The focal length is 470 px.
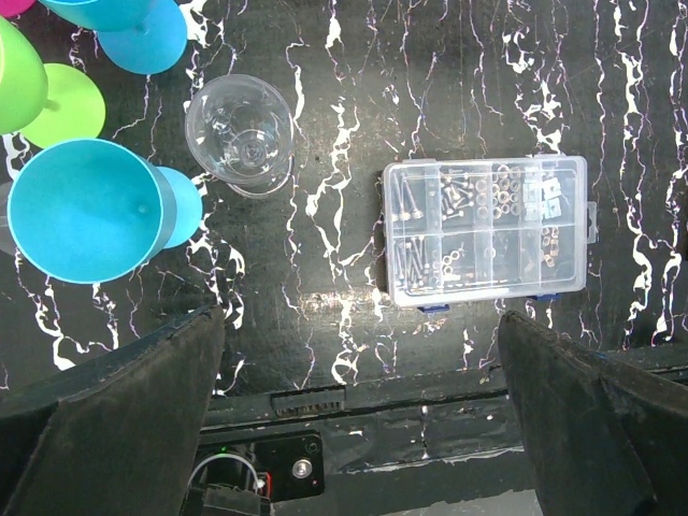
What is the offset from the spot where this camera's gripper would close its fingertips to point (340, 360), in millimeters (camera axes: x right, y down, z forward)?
(-8, 86, 327)

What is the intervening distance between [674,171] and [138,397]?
1.948 ft

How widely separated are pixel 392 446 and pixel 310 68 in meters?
0.40

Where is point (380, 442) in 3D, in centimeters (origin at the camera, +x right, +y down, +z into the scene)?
(3.9, 19.8, 49.6)

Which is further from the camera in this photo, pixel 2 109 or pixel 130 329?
pixel 130 329

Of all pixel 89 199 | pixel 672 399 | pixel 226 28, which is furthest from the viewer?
pixel 226 28

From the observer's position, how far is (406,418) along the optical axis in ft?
1.63

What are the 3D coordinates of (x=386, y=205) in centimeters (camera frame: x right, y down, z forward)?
(4.0, -4.8, 42.7)

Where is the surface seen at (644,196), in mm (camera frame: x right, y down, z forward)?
(337, -69, 500)

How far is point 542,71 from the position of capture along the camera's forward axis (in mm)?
468

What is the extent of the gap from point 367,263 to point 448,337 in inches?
4.71

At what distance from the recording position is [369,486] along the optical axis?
49.6 cm

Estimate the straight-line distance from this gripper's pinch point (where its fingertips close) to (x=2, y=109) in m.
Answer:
0.26

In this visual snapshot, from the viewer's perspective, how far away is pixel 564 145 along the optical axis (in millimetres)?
481

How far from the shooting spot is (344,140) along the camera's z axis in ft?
1.48

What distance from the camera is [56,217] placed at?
11.88 inches

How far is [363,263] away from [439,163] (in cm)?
12.2

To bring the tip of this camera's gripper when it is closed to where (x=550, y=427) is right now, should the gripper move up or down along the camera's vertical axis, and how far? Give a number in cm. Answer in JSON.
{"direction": "down", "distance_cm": 2.0}

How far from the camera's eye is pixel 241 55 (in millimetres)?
429

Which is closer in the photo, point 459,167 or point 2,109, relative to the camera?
point 2,109

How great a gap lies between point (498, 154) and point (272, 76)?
23.6 centimetres

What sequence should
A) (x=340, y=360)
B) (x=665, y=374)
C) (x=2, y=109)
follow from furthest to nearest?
1. (x=665, y=374)
2. (x=340, y=360)
3. (x=2, y=109)

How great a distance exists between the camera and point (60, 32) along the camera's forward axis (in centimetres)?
40.8

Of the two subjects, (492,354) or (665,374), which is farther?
(665,374)

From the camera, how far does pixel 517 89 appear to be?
0.47m

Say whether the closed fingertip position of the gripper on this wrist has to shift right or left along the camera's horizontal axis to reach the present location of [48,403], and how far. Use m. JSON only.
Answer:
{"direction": "left", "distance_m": 0.051}

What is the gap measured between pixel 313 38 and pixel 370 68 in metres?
0.06
